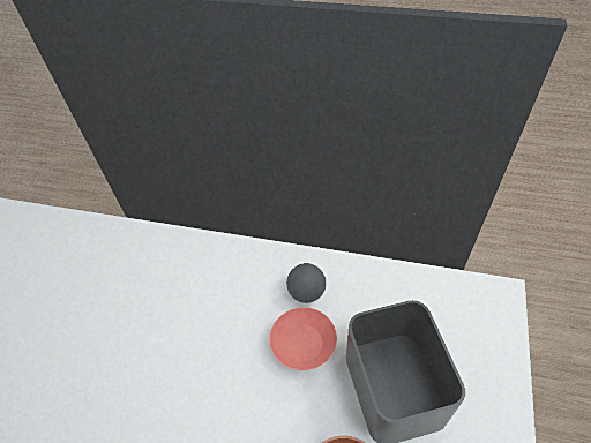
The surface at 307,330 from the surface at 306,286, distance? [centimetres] 6 cm
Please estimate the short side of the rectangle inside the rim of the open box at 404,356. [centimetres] 9 cm
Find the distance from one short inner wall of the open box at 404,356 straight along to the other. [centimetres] 12 cm
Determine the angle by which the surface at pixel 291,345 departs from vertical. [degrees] 88°
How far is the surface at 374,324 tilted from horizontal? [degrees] 90°
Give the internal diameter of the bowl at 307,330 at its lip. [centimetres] 9 cm
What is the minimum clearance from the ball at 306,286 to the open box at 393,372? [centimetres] 8 cm
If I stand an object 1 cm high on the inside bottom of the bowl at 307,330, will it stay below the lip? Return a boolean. true
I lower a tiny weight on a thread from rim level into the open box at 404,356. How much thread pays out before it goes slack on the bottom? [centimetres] 9 cm
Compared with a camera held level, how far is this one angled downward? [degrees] 52°
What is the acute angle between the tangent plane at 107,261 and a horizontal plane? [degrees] 0°
